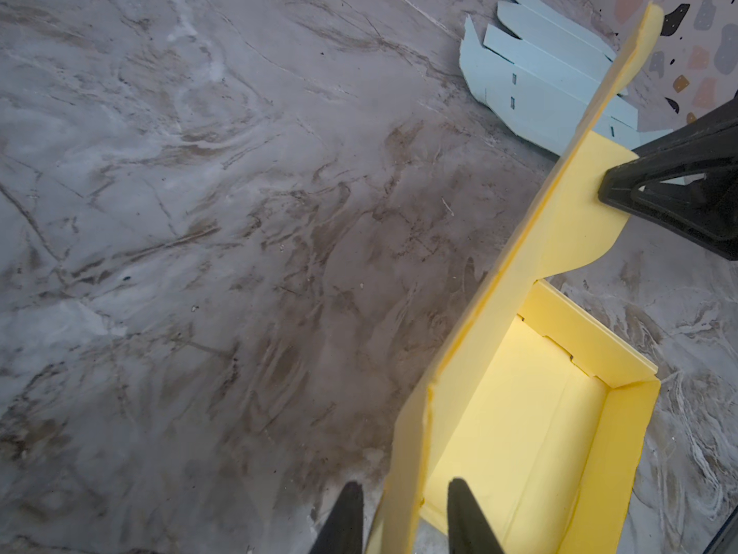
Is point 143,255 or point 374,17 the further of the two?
point 374,17

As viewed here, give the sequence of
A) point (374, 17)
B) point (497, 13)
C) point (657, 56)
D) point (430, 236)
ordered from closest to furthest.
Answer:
point (430, 236) < point (374, 17) < point (497, 13) < point (657, 56)

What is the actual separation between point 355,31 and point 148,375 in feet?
1.14

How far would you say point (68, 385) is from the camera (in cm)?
18.7

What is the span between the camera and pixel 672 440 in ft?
0.83

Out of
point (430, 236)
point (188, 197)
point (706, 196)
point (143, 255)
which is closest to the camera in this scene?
point (706, 196)

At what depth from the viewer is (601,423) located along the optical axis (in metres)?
0.23

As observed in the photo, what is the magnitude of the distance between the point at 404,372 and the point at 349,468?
2.50 inches

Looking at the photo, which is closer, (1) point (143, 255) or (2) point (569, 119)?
(1) point (143, 255)

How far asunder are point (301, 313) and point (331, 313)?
19 mm

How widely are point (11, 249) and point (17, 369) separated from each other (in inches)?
2.52

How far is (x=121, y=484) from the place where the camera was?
0.17 meters

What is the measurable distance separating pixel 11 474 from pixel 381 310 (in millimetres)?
194

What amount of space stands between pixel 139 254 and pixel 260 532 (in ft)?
0.53

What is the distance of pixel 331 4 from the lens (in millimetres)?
386

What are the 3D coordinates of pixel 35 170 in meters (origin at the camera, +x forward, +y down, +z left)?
(0.233, -0.057, 0.193)

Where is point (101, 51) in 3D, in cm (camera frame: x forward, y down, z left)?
(28.5, -14.9, 18.8)

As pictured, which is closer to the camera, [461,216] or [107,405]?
[107,405]

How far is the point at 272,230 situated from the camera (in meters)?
0.25

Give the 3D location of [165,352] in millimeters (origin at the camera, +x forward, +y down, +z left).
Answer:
(203, 40, 110)

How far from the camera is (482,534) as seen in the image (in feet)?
0.22

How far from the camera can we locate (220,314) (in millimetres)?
219

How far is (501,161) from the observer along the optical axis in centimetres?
34.8
